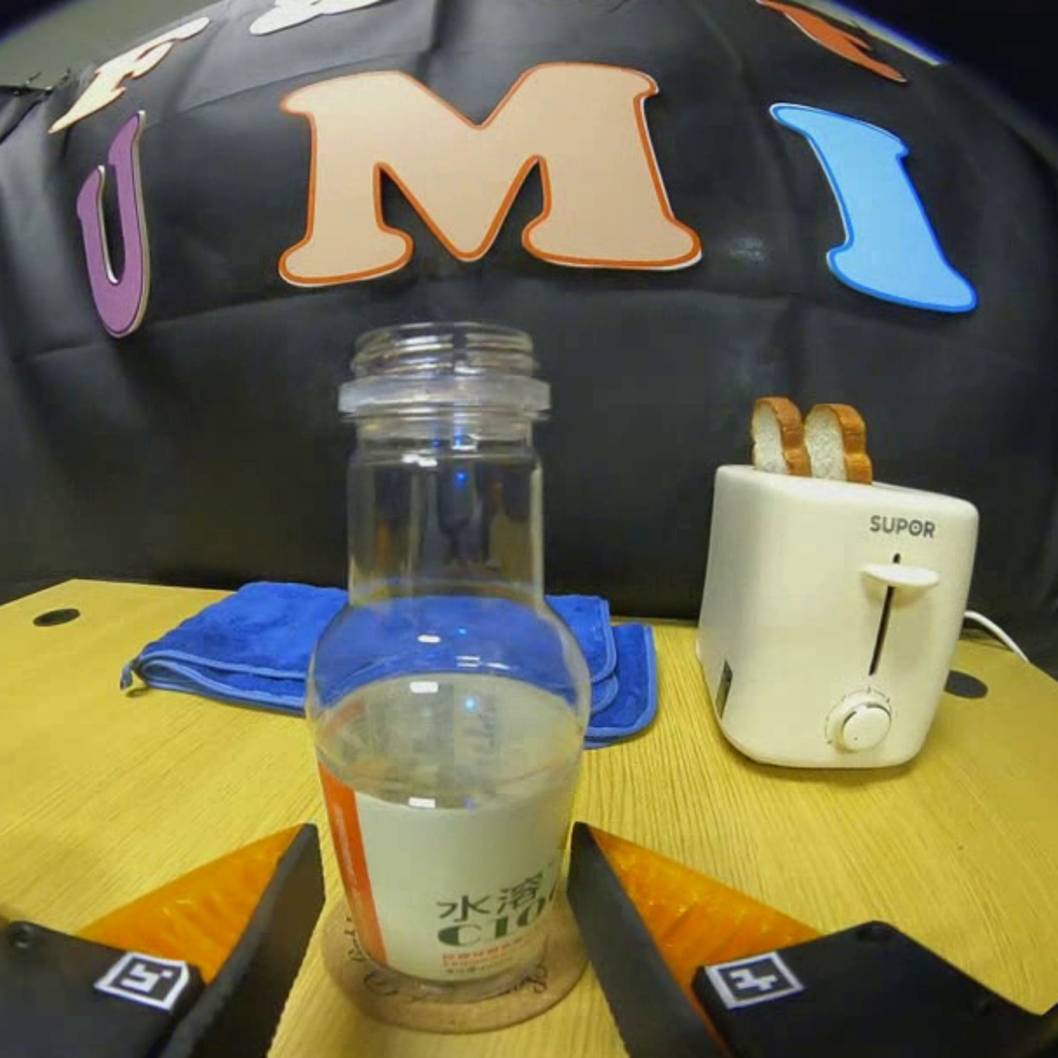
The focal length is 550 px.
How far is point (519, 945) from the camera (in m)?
0.12
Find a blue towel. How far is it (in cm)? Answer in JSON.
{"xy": [234, 651], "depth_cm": 37.9}
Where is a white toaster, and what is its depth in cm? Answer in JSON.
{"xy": [837, 582], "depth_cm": 20.6}
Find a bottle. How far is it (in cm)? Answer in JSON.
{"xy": [449, 686], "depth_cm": 9.4}
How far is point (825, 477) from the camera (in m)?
0.30
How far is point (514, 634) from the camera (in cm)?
9.8
